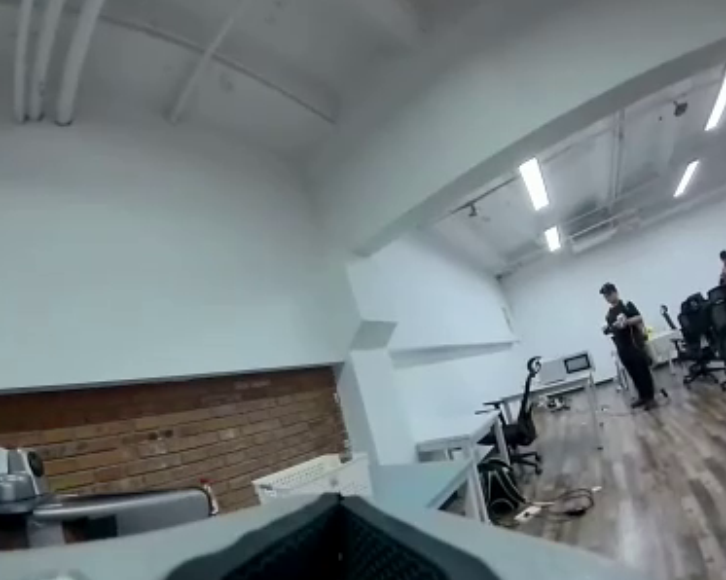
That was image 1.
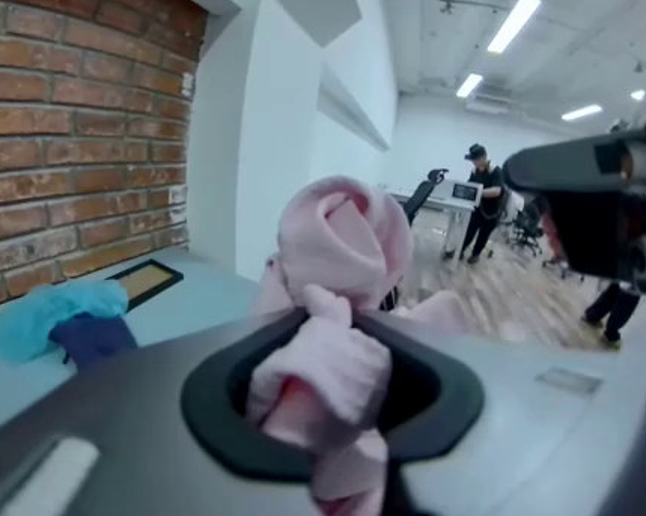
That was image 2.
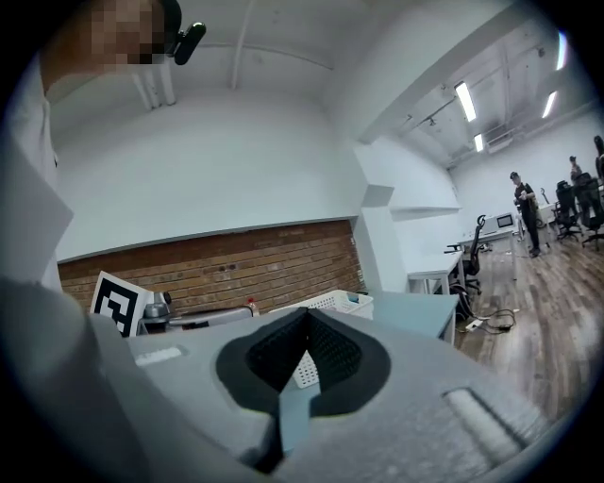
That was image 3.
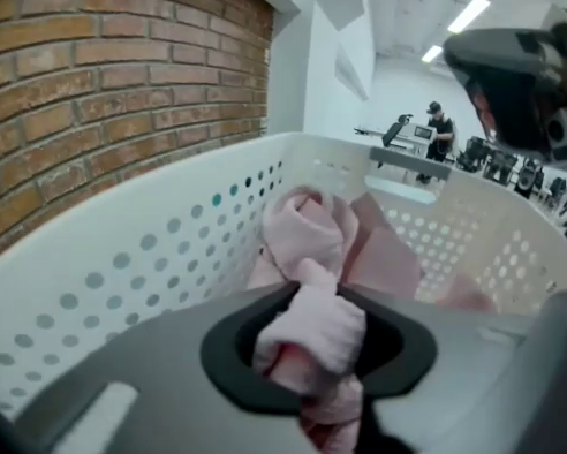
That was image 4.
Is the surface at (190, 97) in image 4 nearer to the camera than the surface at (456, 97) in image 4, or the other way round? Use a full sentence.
Between the surface at (190, 97) in image 4 and the surface at (456, 97) in image 4, the nearer to the camera turns out to be the surface at (190, 97) in image 4.
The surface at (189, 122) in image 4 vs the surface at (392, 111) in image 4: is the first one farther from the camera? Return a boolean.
False
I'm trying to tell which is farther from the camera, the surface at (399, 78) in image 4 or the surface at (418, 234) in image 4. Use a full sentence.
Comparing the surface at (418, 234) in image 4 and the surface at (399, 78) in image 4, the more distant object is the surface at (399, 78) in image 4.
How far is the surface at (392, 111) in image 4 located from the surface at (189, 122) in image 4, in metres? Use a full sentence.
The vector from the surface at (392, 111) in image 4 to the surface at (189, 122) in image 4 has a length of 5.58 m.
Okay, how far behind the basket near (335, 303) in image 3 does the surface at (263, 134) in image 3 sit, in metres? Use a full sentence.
The distance from the camera to the surface at (263, 134) in image 3 exceeds that to the basket near (335, 303) in image 3 by 0.39 m.
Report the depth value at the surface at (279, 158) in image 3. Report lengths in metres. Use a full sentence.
In camera coordinates, the surface at (279, 158) in image 3 has a depth of 1.04 m.
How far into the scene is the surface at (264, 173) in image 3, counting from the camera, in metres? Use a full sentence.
The z-distance from the camera to the surface at (264, 173) in image 3 is 0.97 m.
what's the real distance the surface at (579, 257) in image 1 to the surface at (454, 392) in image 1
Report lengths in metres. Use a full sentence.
A straight line from the surface at (579, 257) in image 1 to the surface at (454, 392) in image 1 would be 4.26 m long.
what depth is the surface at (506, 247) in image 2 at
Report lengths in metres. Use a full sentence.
The z-distance from the camera to the surface at (506, 247) in image 2 is 3.41 m.
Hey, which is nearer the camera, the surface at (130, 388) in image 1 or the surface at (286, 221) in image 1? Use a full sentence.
Out of the surface at (130, 388) in image 1 and the surface at (286, 221) in image 1, closest to the camera is the surface at (130, 388) in image 1.
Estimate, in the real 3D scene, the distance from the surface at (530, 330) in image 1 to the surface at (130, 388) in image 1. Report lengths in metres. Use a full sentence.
The segment joining the surface at (530, 330) in image 1 and the surface at (130, 388) in image 1 has a length of 6.23 m.
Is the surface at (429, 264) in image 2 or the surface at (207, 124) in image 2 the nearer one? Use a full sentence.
In the comparison between the surface at (429, 264) in image 2 and the surface at (207, 124) in image 2, the closer to the camera is the surface at (207, 124) in image 2.
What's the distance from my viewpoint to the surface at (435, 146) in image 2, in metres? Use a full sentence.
In camera coordinates, the surface at (435, 146) in image 2 has a depth of 4.21 m.
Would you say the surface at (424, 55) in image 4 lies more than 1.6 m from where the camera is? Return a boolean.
True
